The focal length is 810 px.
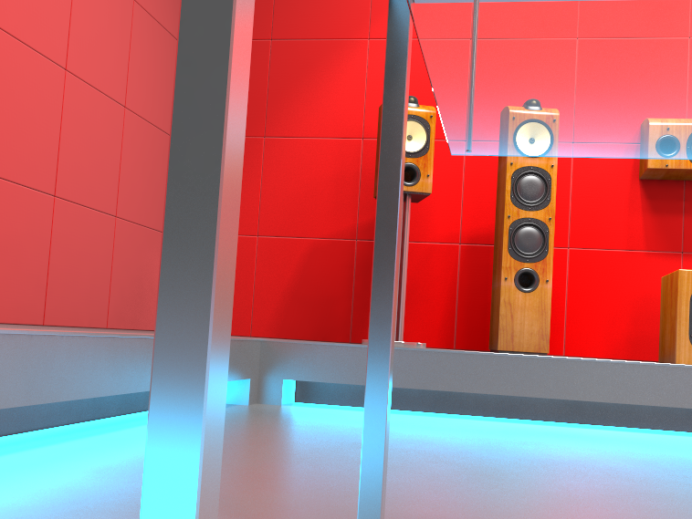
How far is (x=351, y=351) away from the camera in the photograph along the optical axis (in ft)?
10.1

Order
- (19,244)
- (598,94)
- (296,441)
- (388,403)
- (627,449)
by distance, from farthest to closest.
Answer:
(19,244)
(627,449)
(296,441)
(388,403)
(598,94)

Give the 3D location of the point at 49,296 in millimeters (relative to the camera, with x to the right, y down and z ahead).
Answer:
(-1142, 145, 3142)

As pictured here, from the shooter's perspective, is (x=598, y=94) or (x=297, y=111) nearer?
(x=598, y=94)

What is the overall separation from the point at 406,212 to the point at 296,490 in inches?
81.6

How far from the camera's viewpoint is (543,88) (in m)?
0.62

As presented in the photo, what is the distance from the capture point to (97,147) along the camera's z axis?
11.3 feet

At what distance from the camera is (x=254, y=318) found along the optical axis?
13.1 ft

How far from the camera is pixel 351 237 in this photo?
3.93 m

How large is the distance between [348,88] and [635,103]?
345cm

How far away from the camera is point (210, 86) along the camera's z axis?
340mm

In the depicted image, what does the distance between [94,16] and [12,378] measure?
2.24 m

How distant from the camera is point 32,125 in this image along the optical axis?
2994 millimetres

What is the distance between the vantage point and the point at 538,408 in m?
3.11

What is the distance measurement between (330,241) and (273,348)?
95 cm

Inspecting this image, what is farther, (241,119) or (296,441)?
(296,441)

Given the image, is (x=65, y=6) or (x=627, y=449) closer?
(x=627, y=449)

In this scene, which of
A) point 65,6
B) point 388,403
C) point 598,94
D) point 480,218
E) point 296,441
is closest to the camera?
point 598,94

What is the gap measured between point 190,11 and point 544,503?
4.24 feet

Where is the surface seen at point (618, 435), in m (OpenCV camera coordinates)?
(0.93, 0.60, 2.72)

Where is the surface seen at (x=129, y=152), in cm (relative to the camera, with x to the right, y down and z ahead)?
(-99, -49, 374)

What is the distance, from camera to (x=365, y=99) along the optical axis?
13.1 feet

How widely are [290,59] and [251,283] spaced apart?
1.14 m
